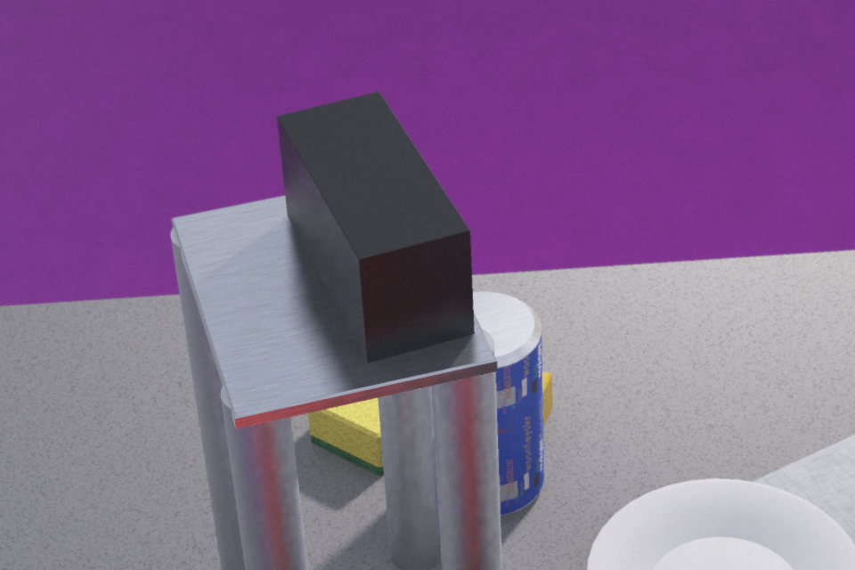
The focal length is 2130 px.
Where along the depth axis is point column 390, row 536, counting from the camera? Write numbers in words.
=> one hundred twenty centimetres
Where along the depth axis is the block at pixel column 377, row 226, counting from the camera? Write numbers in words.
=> ninety-four centimetres
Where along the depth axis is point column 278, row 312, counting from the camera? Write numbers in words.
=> ninety-nine centimetres
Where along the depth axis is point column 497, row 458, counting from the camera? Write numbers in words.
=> one hundred one centimetres
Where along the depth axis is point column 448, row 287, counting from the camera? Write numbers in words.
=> ninety-five centimetres
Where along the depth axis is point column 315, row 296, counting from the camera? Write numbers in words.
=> one hundred centimetres
